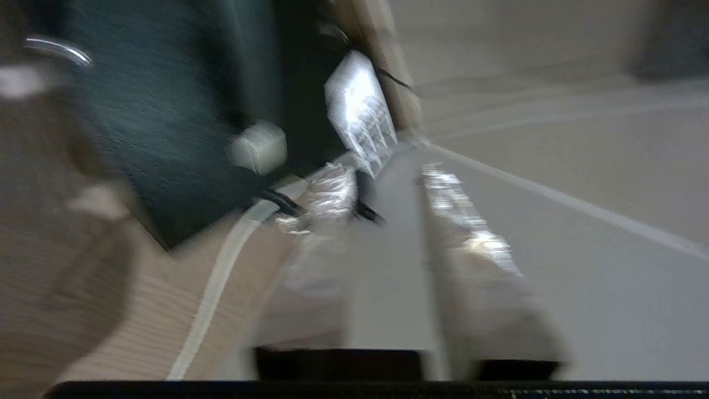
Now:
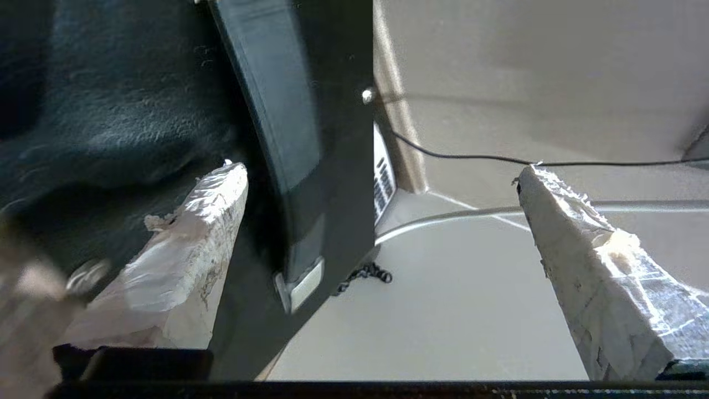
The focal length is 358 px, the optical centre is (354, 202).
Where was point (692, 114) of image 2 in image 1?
[632, 42]
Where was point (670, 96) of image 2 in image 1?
[610, 23]
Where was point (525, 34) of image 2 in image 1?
out of view
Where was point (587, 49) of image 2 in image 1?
out of view
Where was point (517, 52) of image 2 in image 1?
out of view
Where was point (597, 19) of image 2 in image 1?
out of view
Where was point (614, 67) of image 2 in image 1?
out of view
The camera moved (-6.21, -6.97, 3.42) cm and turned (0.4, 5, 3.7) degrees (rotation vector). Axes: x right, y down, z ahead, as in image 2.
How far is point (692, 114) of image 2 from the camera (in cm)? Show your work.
Match in image 1: (632, 42)
Lens distortion: small
Without the rotation = (632, 42) rotated by (-0.4, -5, -3.7) degrees = (574, 39)
Parallax in x = 574 − 692 = -118 px
Pixels from centre = 574 − 354 = 220 px
Depth = (focal length × move right − pixels from centre × move ahead) ÷ parallax = (358 × (-6.21) − 220 × 3.42) ÷ (-118) = (-2223.18 − 752.4) ÷ (-118) = -2975.58 ÷ (-118) = 25.2 cm
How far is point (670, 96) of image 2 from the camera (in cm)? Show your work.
Match in image 1: (610, 23)
Lens distortion: small
Without the rotation = (610, 23) rotated by (-0.4, -5, -3.7) degrees = (554, 21)
Parallax in x = 554 − 670 = -116 px
Pixels from centre = 554 − 354 = 200 px
Depth = (focal length × move right − pixels from centre × move ahead) ÷ parallax = (358 × (-6.21) − 200 × 3.42) ÷ (-116) = (-2223.18 − 684) ÷ (-116) = -2907.18 ÷ (-116) = 25.1 cm
